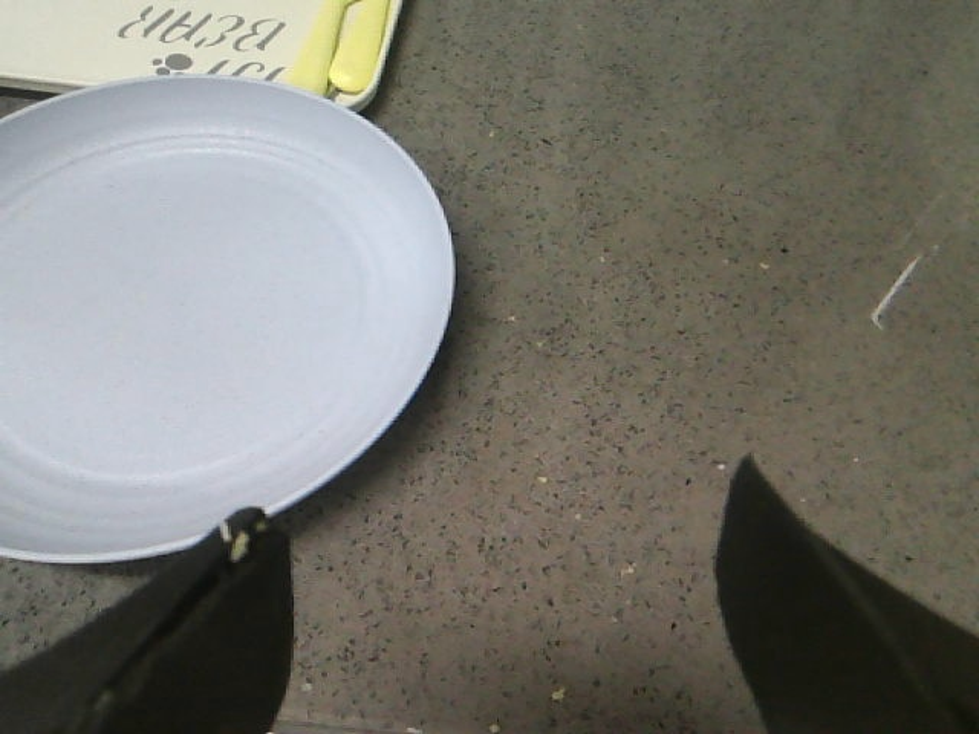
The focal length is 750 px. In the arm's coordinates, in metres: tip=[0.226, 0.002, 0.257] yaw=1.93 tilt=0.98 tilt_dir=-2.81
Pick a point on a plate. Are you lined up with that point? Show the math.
Plate: at (225, 253)
Spot straight below the gripper: (486, 724)
Error right in the image: about -0.112 m
Error up in the image: about 0.184 m
Image right, in the arm's axes = (cos(yaw), sin(yaw)) = (cos(1.93), sin(1.93)) = (-0.352, 0.936)
Image up, in the arm's axes = (-sin(yaw), cos(yaw)) = (-0.936, -0.352)
Move = error right * image right + error up * image up = -0.112 * (-0.352, 0.936) + 0.184 * (-0.936, -0.352) = (-0.133, -0.170) m
New position = tip + move = (0.226, 0.002) + (-0.133, -0.170) = (0.093, -0.168) m
Distance to move = sqrt((-0.133)^2 + (-0.170)^2) = 0.216 m
Lined up (within 0.02 m)? 0.216 >= 0.02, so no
